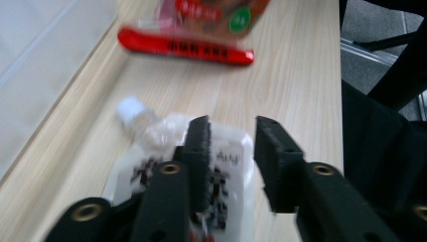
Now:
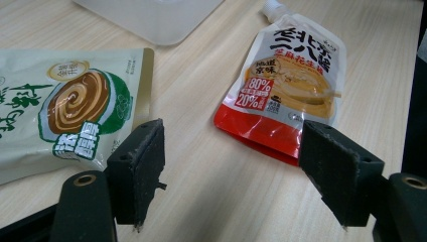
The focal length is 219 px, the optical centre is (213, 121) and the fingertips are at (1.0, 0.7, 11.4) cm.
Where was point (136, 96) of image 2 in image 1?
out of view
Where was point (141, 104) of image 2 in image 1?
out of view
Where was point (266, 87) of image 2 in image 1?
out of view
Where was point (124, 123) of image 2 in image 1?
out of view
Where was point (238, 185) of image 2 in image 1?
out of view
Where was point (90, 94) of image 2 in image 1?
out of view
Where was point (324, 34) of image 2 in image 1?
[220, 135]
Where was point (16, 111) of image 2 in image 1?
out of view
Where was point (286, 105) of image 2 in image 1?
out of view
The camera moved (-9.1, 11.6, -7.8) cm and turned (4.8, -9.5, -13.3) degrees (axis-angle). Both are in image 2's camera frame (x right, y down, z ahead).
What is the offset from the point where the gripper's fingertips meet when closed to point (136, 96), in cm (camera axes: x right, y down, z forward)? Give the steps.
Same point in image 1: out of view, so can't triangulate
Estimated depth ~ 16.5 cm
Right of the camera = (x - centre x) * depth / focal length = (136 - 213) * 16.5 / 219 = -5.8 cm
Down from the camera = (y - centre y) * depth / focal length = (96 - 121) * 16.5 / 219 = -1.9 cm
From the fingertips = (right, down, depth) - fingertips = (-5.8, -1.9, 16.5) - (1.0, 0.7, 11.4) = (-6.8, -2.6, 5.1) cm
Between the fingers? no
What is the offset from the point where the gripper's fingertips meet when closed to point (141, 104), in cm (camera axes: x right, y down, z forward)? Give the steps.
Same point in image 1: out of view, so can't triangulate
Estimated depth ~ 16.2 cm
Right of the camera = (x - centre x) * depth / focal length = (141 - 213) * 16.2 / 219 = -5.3 cm
Down from the camera = (y - centre y) * depth / focal length = (104 - 121) * 16.2 / 219 = -1.3 cm
From the fingertips = (right, down, depth) - fingertips = (-5.3, -1.3, 16.2) - (1.0, 0.7, 11.4) = (-6.3, -2.0, 4.8) cm
Between the fingers? no
